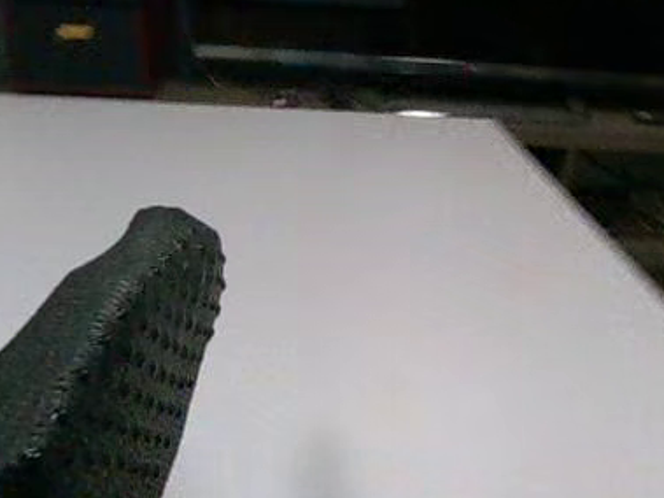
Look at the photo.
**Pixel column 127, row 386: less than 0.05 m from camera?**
nope

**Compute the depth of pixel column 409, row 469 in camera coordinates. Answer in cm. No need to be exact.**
30 cm

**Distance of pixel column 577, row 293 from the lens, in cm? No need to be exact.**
45 cm

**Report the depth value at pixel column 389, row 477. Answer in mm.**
294 mm

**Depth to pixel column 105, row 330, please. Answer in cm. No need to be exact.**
7 cm

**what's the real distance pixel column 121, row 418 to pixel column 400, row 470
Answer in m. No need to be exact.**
0.24 m

